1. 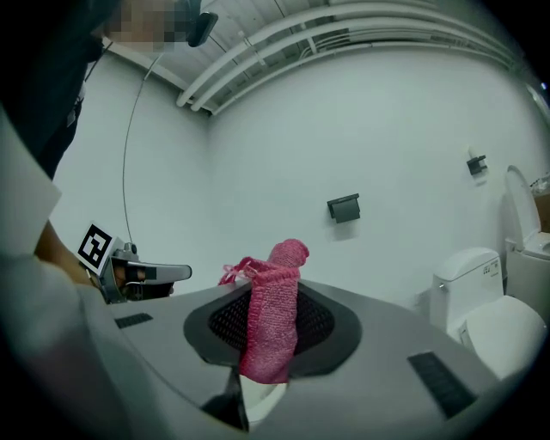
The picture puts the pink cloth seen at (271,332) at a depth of 0.076 meters.
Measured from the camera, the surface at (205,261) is 1.015 meters away.
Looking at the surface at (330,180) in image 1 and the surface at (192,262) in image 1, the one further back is the surface at (192,262) in image 1.
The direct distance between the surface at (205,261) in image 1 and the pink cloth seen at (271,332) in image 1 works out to 1.152 meters.
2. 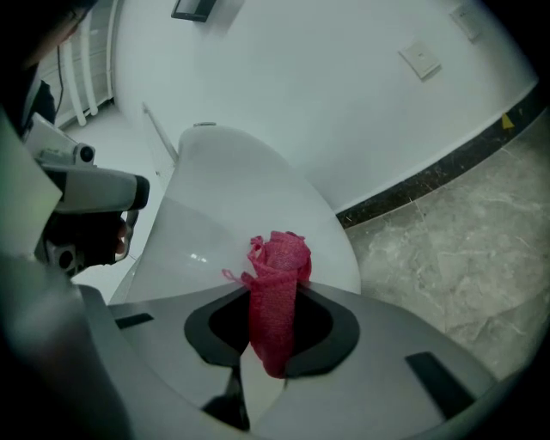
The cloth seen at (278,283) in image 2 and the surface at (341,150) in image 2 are 0.430 meters apart.
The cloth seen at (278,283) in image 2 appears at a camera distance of 0.087 meters.
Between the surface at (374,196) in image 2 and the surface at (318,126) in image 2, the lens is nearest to the surface at (318,126) in image 2.
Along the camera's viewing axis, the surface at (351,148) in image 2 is 0.339 meters out.
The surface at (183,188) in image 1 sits 0.988 meters from the camera.
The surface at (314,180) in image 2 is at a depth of 0.475 meters.
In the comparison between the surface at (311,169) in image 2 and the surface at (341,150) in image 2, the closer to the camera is the surface at (341,150) in image 2.
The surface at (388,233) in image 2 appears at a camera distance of 0.352 meters.
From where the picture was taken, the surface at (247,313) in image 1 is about 0.087 meters away.
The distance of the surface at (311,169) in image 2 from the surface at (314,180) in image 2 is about 0.042 meters.
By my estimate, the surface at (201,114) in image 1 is 1.299 meters from the camera.
